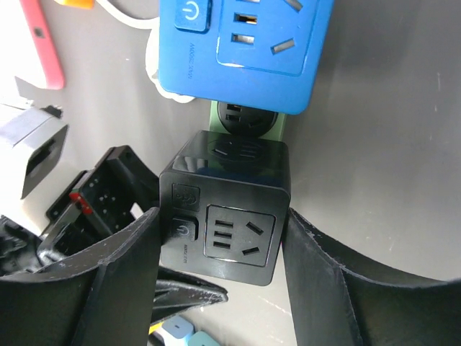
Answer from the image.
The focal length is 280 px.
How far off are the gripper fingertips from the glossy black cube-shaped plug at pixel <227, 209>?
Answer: 3.2 cm away.
